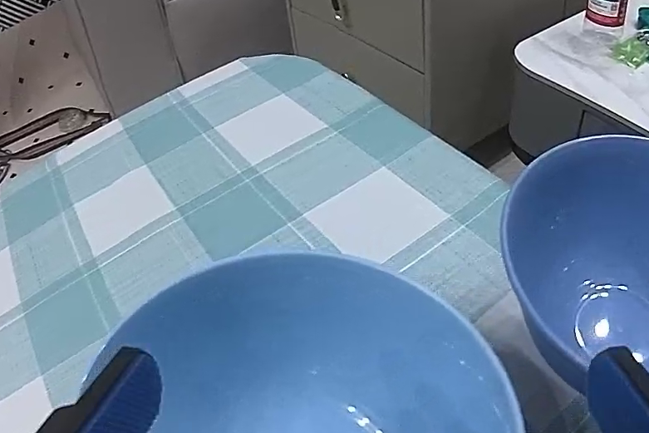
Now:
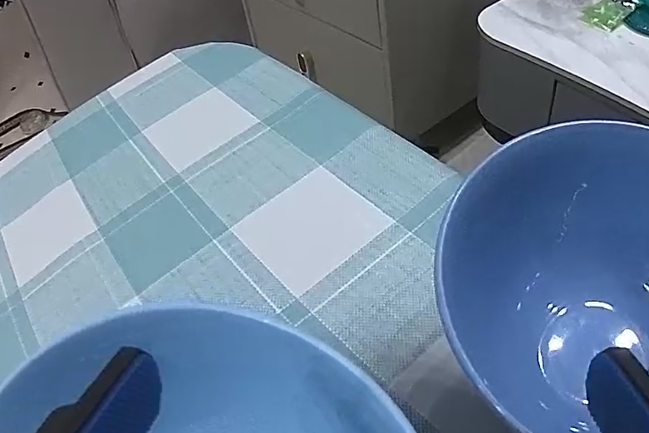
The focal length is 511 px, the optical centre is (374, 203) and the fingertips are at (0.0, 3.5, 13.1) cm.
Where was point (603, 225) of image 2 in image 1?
[630, 225]
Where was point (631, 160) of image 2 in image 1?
out of view
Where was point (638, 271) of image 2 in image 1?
out of view
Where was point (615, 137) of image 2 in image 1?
[641, 150]
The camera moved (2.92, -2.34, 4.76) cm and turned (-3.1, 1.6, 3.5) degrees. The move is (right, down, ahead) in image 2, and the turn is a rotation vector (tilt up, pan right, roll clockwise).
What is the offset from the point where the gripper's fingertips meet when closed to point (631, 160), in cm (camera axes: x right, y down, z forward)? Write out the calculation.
In image 1: out of view, so can't triangulate
Depth ≈ 21.8 cm
Right of the camera ≈ 12.1 cm
Down from the camera ≈ -2.0 cm
From the fingertips = (right, down, depth) - fingertips = (12.1, -2.0, 21.8) - (0.0, 3.5, 13.1) = (12.1, -5.5, 8.7) cm
Would the fingertips close on that exact spot? no
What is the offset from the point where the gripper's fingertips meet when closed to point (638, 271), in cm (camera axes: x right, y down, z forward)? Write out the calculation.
In image 1: out of view, so can't triangulate
Depth ≈ 22.5 cm
Right of the camera ≈ 13.0 cm
Down from the camera ≈ 3.3 cm
From the fingertips = (right, down, depth) - fingertips = (13.0, 3.3, 22.5) - (0.0, 3.5, 13.1) = (13.0, -0.2, 9.4) cm
Would the fingertips close on that exact spot? no
